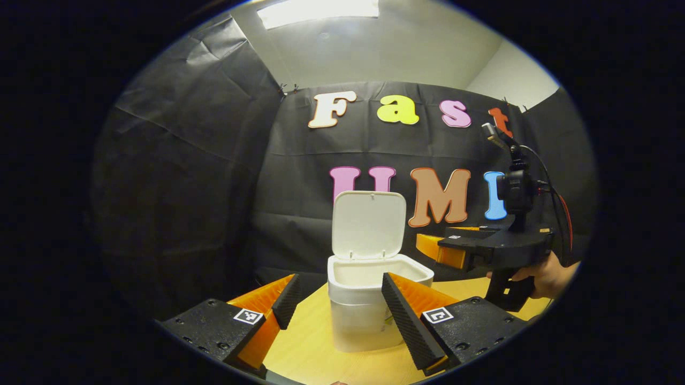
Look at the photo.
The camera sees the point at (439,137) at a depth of 74 cm.
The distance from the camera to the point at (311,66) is 147 cm.
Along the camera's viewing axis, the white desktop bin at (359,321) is 24 cm out.
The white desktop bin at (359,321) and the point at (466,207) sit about 76 cm from each other.
